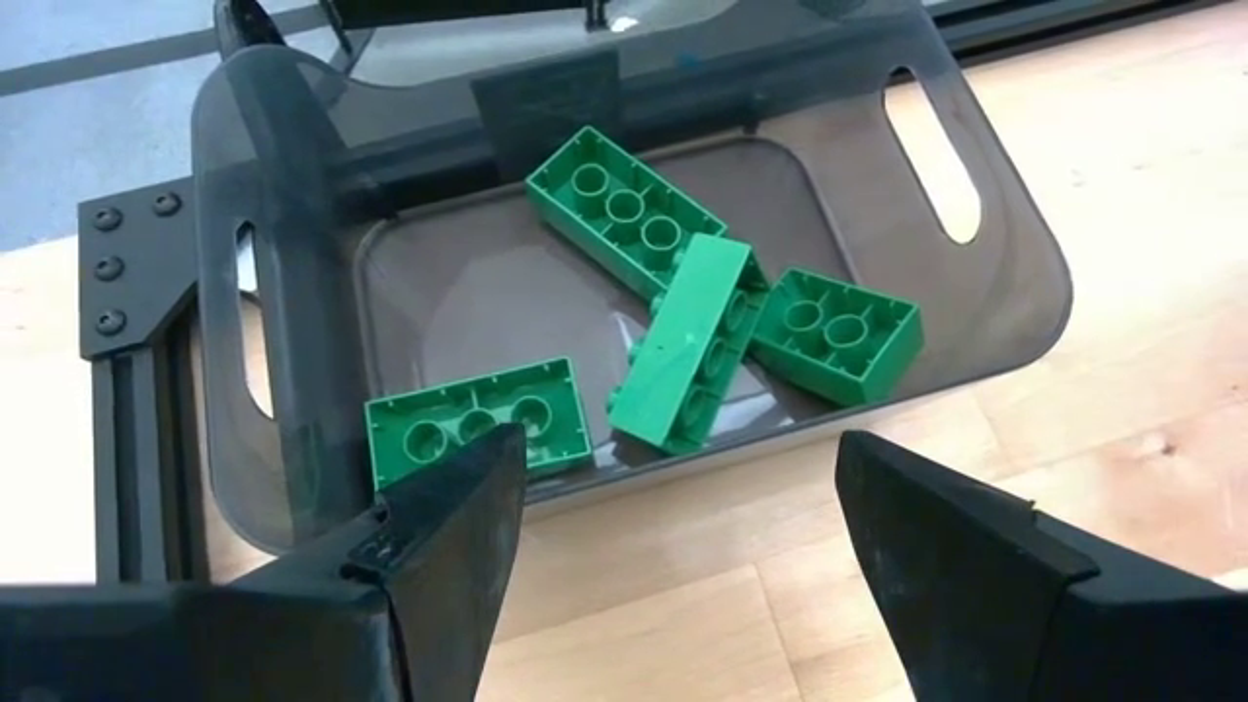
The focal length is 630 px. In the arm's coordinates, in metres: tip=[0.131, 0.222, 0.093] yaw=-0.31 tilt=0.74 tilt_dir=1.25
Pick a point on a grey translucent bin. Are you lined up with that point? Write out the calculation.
Grey translucent bin: at (426, 291)
Where the gripper would land, going straight down: (660, 537)
Error right in the image ≈ -0.085 m
Error up in the image ≈ 0.087 m
Image right, in the arm's axes = (cos(yaw), sin(yaw)) = (cos(-0.31), sin(-0.31)) = (0.952, -0.305)
Image up, in the arm's axes = (-sin(yaw), cos(yaw)) = (0.305, 0.952)
Move = error right × image right + error up × image up = -0.085 × (0.952, -0.305) + 0.087 × (0.305, 0.952) = (-0.054, 0.109) m
Target = tip + move = (0.131, 0.222) + (-0.054, 0.109) = (0.077, 0.331) m
Distance to move = √((-0.054)² + 0.109²) = 0.122 m
Lined up (within 0.02 m)? 0.122 ≥ 0.02, so no
